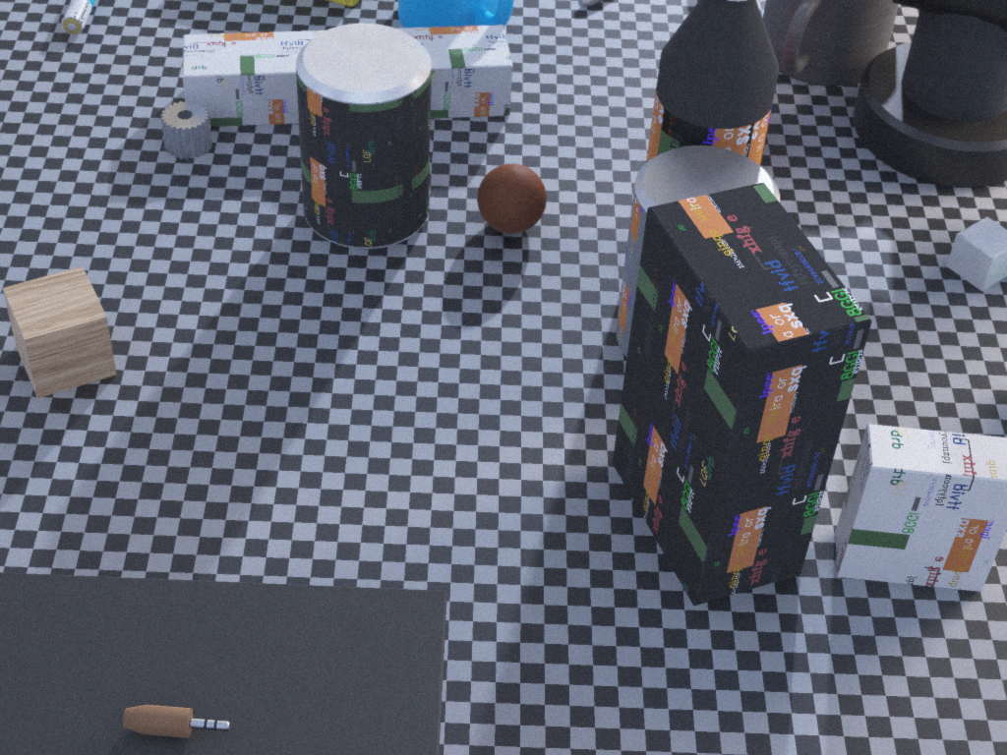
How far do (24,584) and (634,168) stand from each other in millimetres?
517

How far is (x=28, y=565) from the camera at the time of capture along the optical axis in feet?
2.558

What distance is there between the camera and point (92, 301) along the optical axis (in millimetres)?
848

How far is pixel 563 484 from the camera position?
83.1 centimetres

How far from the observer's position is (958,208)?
1.003 metres

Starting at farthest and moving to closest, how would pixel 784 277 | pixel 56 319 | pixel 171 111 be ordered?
pixel 171 111
pixel 56 319
pixel 784 277

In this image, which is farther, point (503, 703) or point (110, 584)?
point (503, 703)

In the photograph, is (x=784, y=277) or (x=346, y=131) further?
(x=346, y=131)

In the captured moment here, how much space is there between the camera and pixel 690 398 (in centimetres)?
72.5

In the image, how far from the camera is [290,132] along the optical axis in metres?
1.026

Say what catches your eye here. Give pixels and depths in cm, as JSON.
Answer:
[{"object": "can", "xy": [364, 135], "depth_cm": 88.8}, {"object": "battery", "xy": [77, 16], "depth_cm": 108.2}]

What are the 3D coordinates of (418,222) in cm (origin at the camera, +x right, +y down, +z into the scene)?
(-4.9, -9.0, 95.4)

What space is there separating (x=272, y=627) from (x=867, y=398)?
1.311ft

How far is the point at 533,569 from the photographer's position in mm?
792

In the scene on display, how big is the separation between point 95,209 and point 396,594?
43.2cm

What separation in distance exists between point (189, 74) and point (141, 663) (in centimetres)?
49.6

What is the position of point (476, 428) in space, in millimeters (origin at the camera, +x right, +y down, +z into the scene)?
(-14, 26, 856)

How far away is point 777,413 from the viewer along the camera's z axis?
2.284ft
